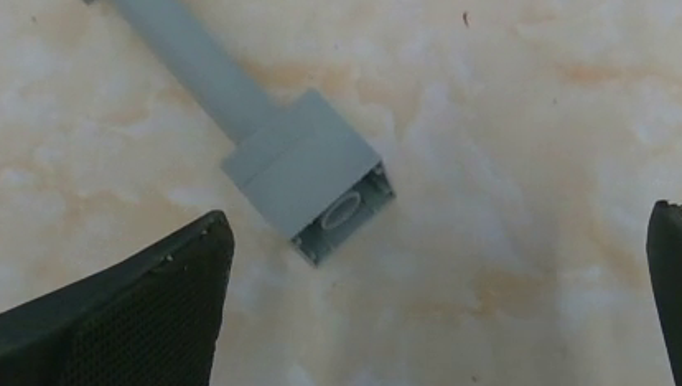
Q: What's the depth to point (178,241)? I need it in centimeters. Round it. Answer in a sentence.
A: The picture puts point (178,241) at a depth of 13 cm.
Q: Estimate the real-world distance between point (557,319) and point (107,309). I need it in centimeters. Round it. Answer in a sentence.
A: Between point (557,319) and point (107,309), the distance is 13 cm.
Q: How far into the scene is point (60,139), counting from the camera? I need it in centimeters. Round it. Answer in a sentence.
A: Point (60,139) has a depth from the camera of 24 cm.
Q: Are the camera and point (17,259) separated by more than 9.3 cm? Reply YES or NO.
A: YES
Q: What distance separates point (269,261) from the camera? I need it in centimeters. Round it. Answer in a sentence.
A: From where the picture was taken, point (269,261) is about 21 cm away.
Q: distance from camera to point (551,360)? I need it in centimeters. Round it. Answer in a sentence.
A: Looking through the camera, point (551,360) is about 19 cm away.
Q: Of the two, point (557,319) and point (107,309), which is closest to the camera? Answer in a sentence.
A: From the camera's viewpoint, the closer of point (557,319) and point (107,309) is point (107,309).
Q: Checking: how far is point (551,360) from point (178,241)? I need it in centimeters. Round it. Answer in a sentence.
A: The estimated distance from point (178,241) to point (551,360) is 11 cm.
